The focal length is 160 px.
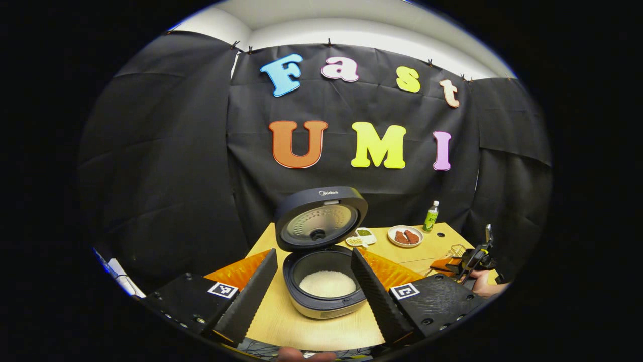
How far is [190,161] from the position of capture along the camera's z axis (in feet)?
1.861

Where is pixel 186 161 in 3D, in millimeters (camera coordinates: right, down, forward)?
(-618, -113, 545)

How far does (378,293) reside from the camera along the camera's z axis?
7.1cm

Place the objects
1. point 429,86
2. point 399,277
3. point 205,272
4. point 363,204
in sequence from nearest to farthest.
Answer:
point 399,277
point 363,204
point 205,272
point 429,86

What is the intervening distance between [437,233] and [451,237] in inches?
3.91

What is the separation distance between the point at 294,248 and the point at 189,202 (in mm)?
591

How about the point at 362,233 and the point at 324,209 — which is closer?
the point at 324,209

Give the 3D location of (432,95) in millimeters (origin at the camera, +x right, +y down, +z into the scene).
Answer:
(745, -660, 706)

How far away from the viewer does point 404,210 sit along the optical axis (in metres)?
0.888

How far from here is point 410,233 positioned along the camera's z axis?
67.8cm

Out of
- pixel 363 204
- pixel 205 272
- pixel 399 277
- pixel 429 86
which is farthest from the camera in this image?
pixel 429 86

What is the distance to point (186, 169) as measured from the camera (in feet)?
1.794

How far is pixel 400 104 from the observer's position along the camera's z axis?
2.497ft

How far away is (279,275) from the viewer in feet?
1.465

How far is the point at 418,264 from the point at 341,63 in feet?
4.037

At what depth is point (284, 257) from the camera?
0.553 metres

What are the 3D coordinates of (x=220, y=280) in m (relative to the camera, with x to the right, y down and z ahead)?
(-0.067, 0.074, 0.073)

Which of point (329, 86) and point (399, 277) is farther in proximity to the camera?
point (329, 86)

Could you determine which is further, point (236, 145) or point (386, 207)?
point (386, 207)

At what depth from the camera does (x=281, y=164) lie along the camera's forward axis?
85.3 cm

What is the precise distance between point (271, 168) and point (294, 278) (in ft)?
2.220

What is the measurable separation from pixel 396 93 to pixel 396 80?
0.110 meters

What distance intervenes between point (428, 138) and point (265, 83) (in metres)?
1.051
